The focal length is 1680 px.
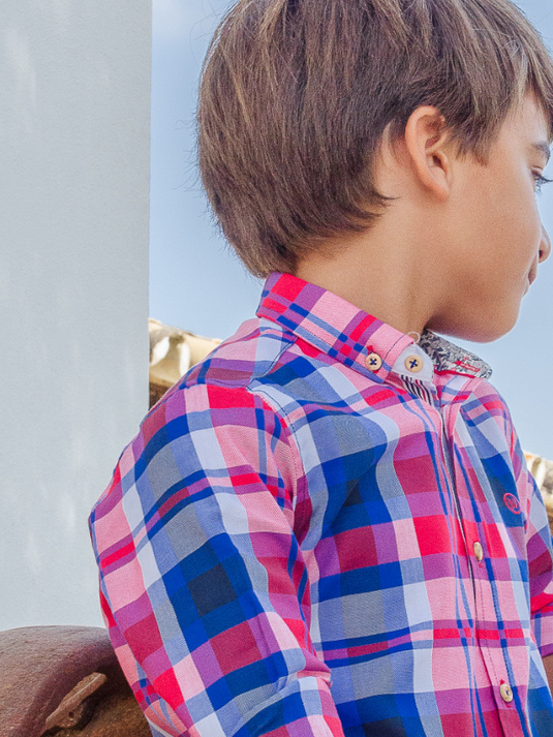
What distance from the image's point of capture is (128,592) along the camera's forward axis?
128cm

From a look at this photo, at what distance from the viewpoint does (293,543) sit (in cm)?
126

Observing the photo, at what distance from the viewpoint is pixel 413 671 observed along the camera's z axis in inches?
50.2

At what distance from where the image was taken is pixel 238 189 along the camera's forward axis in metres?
1.58

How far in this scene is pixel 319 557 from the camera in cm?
131

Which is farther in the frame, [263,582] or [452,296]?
[452,296]

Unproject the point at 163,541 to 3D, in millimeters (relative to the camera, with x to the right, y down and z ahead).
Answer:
(-84, 129, 1261)

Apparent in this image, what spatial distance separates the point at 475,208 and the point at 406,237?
0.22 feet

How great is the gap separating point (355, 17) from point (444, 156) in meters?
0.15

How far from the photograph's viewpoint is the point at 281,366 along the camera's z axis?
1390 millimetres

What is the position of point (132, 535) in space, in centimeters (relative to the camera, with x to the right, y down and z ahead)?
(-11, 13, 130)

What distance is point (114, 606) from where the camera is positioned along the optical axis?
1.30 m

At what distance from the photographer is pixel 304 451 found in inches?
51.5

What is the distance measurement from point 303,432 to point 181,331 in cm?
410

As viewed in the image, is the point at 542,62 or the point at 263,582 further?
the point at 542,62

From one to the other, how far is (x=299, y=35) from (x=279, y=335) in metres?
0.29

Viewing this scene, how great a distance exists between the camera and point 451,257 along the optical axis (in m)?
1.52

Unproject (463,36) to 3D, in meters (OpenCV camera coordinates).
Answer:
(0.17, -0.30, 1.51)

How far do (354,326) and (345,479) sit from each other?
0.19 m

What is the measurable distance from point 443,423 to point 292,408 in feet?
0.63
